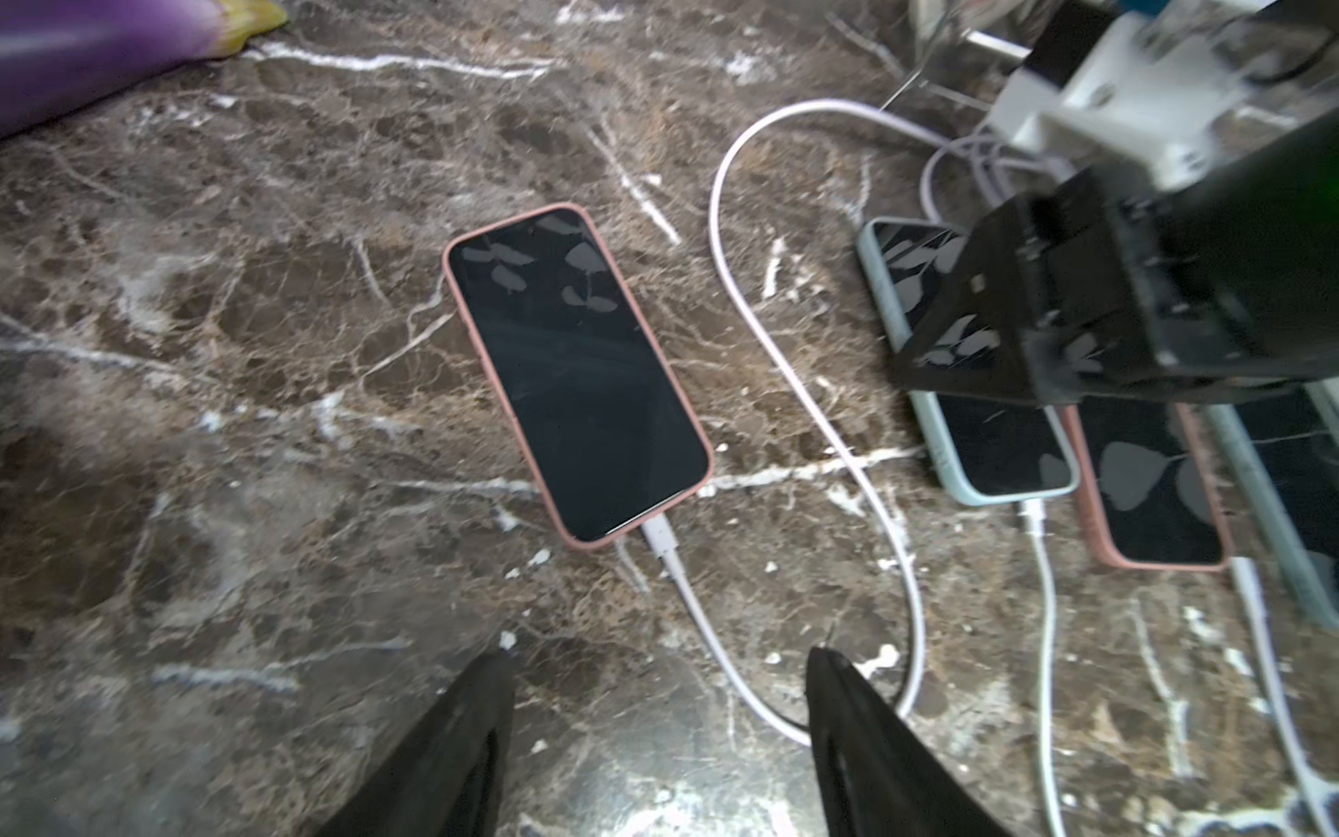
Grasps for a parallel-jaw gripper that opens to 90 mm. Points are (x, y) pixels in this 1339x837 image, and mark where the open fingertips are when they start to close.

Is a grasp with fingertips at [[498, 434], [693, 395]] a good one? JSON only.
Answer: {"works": true}

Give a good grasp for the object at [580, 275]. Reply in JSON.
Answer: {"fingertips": [[492, 423], [657, 326]]}

